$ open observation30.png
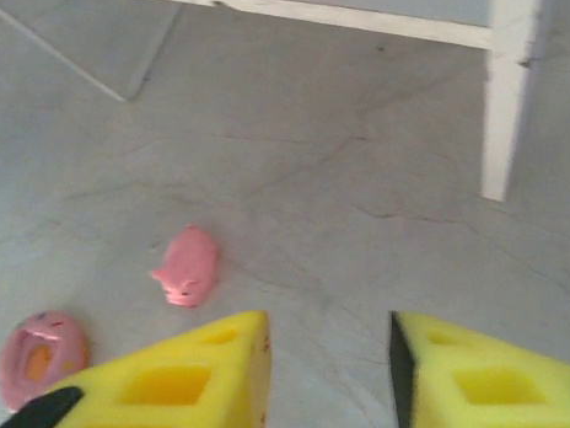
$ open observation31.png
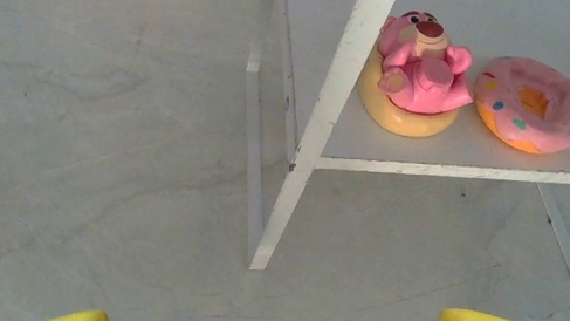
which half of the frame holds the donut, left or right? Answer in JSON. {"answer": "right"}
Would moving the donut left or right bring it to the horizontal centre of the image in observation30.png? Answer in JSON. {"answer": "right"}
